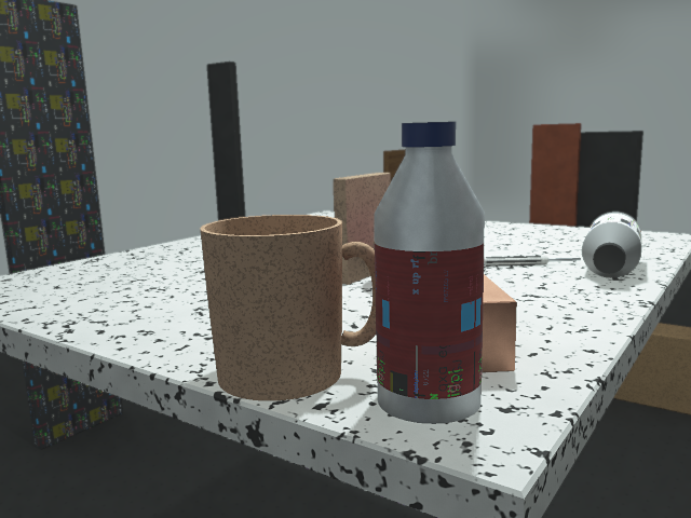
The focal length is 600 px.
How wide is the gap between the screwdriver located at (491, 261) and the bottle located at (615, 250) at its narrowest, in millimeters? 11
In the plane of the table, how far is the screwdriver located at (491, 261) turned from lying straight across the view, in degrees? 1
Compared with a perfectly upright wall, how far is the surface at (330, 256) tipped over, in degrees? 1
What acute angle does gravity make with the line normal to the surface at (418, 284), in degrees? 90
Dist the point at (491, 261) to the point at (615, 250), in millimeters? 149
